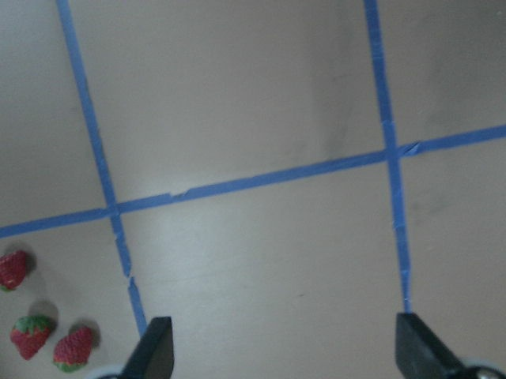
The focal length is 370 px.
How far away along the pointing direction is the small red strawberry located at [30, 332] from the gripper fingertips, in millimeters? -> 156 mm
